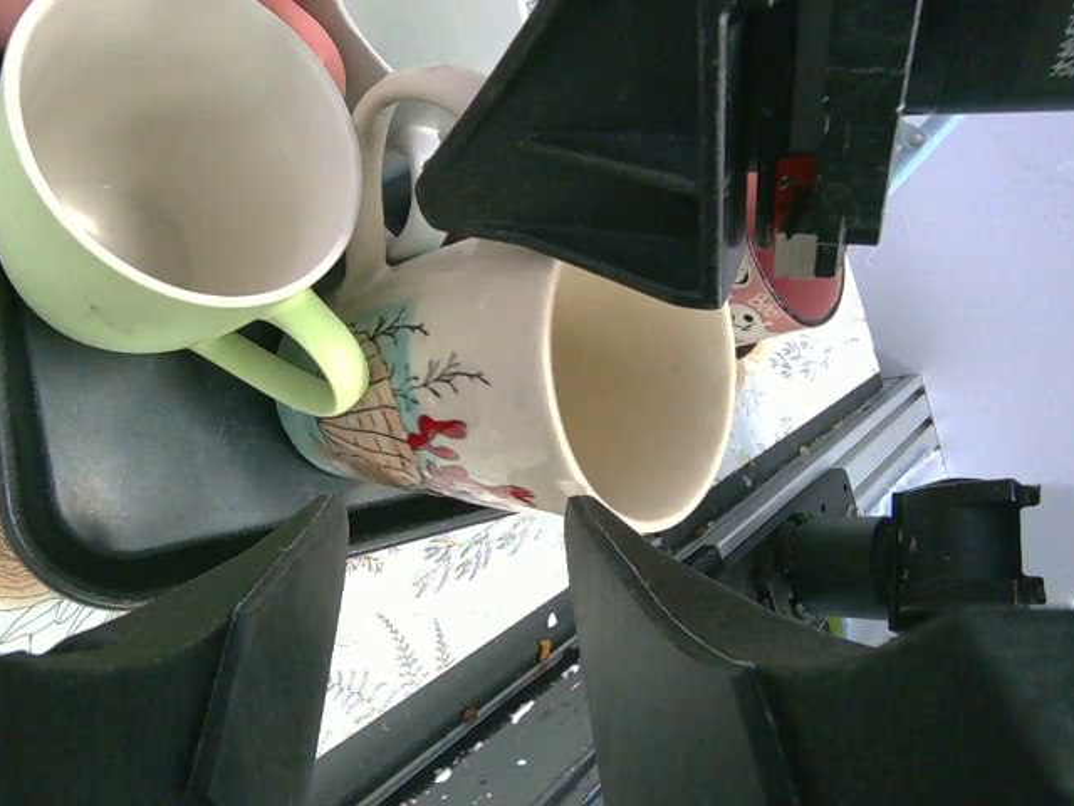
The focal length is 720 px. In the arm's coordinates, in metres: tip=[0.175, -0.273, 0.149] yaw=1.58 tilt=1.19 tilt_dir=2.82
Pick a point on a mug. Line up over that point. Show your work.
Mug: at (177, 167)
Going straight down, the gripper lands at: (217, 525)
Offset right in the image ≈ -0.034 m
Offset up in the image ≈ 0.112 m
Image right, in the arm's axes = (cos(yaw), sin(yaw)) = (cos(1.58), sin(1.58)) = (-0.009, 1.000)
Image up, in the arm's axes = (-sin(yaw), cos(yaw)) = (-1.000, -0.009)
Move = offset right × image right + offset up × image up = -0.034 × (-0.009, 1.000) + 0.112 × (-1.000, -0.009) = (-0.112, -0.035) m
New position = tip + move = (0.175, -0.273) + (-0.112, -0.035) = (0.063, -0.308) m
Distance to move = √((-0.112)² + (-0.035)²) = 0.117 m
Already lined up (within 0.02 m)? 0.117 ≥ 0.02, so no
